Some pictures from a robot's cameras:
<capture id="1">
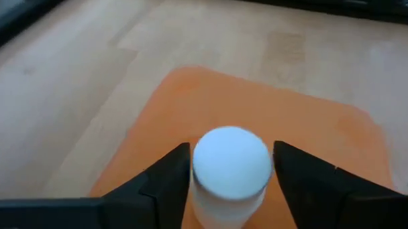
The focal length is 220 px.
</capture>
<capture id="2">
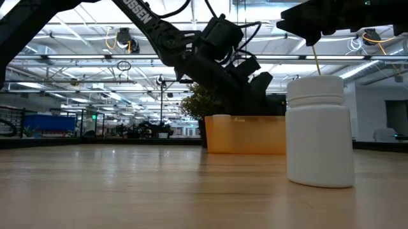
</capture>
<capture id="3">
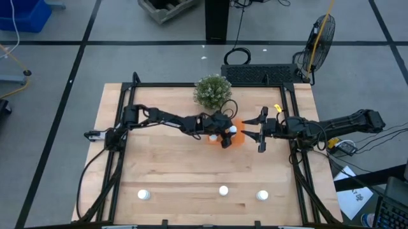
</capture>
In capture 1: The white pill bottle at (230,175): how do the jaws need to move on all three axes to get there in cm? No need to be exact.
left 0 / down 0 / back 2
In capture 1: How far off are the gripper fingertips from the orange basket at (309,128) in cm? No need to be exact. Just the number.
12
